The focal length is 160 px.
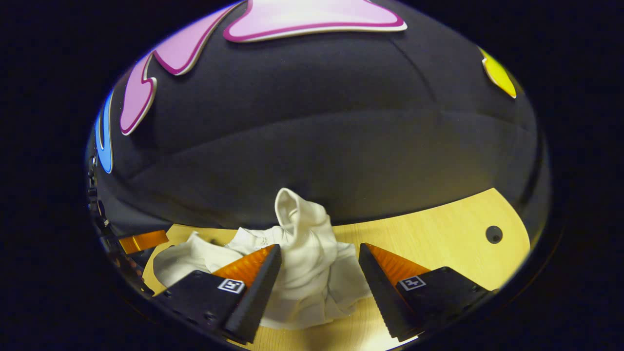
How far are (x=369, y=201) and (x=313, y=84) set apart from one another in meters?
0.204

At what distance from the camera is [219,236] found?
33.3 centimetres

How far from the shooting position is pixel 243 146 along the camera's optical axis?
0.514 feet

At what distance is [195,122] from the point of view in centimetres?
12.4

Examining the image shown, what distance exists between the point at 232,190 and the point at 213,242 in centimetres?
24.0

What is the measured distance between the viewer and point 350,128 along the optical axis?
0.474 ft

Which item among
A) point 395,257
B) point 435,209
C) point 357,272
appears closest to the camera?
point 395,257

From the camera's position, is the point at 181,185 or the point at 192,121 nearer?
the point at 192,121

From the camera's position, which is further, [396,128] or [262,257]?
[396,128]

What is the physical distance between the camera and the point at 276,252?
0.132 m

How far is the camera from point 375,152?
0.545 feet

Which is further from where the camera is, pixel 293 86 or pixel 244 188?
pixel 244 188

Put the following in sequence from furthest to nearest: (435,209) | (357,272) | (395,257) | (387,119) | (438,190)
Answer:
(435,209), (438,190), (357,272), (387,119), (395,257)

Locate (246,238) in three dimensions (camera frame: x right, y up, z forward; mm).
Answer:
(-145, -144, 297)

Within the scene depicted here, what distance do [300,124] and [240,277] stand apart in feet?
0.507

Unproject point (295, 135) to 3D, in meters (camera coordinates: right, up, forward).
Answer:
(-0.017, 0.050, 0.150)

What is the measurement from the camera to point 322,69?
0.100m

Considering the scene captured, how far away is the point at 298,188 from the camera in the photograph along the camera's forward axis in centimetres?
21.1

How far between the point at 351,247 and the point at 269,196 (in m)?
0.162

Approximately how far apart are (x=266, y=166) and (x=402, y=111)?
0.549ft

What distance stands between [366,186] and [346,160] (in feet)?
0.205

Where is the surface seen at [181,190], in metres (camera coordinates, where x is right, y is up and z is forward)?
(-0.246, -0.024, 0.214)

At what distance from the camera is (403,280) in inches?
2.57
